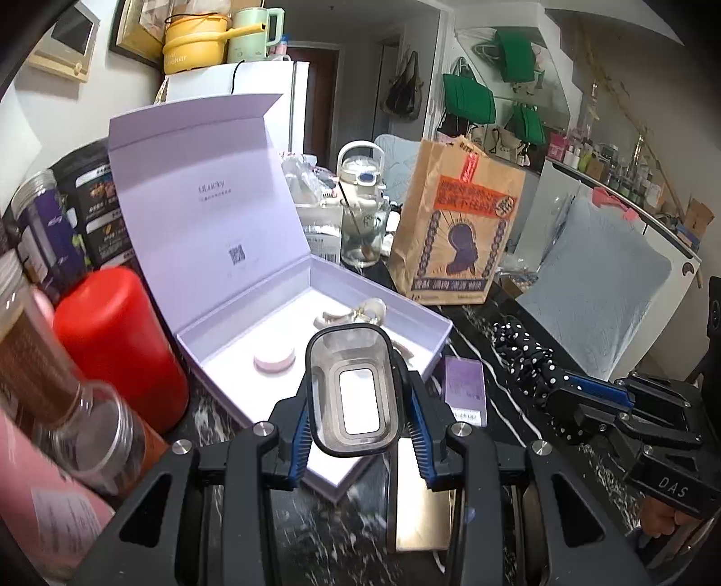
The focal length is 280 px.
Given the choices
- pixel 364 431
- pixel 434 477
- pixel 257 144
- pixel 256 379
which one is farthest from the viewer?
pixel 257 144

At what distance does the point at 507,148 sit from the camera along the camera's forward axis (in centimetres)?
192.3

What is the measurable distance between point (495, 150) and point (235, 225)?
2.467 m

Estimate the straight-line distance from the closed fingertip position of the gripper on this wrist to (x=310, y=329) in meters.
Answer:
0.233

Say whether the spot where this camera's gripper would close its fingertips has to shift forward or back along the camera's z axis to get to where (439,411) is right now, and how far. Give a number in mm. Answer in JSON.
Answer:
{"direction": "back", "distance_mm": 41}

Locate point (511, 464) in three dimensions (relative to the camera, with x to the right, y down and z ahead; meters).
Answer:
(0.046, 0.048, 0.064)

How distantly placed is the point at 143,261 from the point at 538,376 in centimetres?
34.3

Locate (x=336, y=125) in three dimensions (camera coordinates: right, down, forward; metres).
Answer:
(-0.313, -2.467, 3.215)

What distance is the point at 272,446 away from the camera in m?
0.074

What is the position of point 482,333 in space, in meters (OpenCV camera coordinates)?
(0.186, 0.043, 0.387)

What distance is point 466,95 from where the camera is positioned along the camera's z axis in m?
1.372

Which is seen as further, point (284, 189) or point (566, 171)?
point (566, 171)

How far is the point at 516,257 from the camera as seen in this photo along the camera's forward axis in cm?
154.9

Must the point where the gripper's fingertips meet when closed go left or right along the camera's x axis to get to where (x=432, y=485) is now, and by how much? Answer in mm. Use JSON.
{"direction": "right", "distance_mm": 21}

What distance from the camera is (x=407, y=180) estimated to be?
791 millimetres

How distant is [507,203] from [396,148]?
62.7 cm

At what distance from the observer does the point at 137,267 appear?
228 mm

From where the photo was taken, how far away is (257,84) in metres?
0.664

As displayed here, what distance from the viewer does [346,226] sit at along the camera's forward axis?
0.475m

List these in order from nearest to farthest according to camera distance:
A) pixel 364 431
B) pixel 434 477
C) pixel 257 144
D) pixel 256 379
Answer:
pixel 434 477, pixel 364 431, pixel 256 379, pixel 257 144

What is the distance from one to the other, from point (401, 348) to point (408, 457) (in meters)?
0.137

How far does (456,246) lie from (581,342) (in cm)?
68.4

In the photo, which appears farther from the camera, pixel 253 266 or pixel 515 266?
pixel 515 266

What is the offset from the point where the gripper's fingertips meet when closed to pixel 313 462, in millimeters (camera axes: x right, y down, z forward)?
(-42, 110, 93)

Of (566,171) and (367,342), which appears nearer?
(367,342)

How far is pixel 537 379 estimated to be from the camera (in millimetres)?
131

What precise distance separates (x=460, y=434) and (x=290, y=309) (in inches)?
12.94
